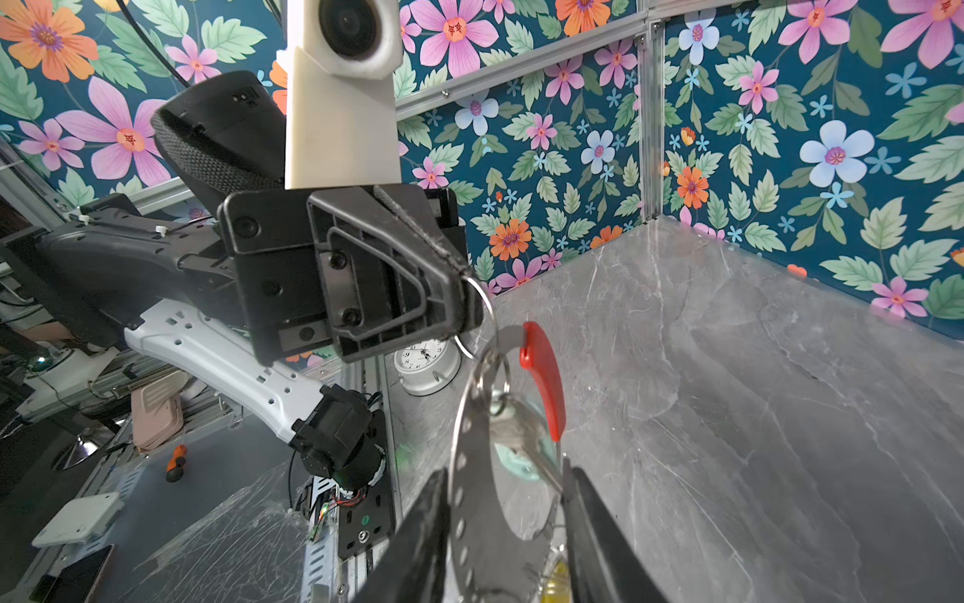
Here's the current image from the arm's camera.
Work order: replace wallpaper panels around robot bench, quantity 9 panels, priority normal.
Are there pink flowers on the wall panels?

Yes, there are pink flowers on the panels.

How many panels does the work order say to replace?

9 panels

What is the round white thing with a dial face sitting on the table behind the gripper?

It looks like a small white clock or timer.

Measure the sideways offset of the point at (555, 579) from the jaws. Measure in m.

Probably 0.010 m right.

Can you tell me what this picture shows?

A robot arm and a gripper are seen over a grey marbled tabletop, with a metal tool with a red part near the gripper's fingers and floral panels behind.

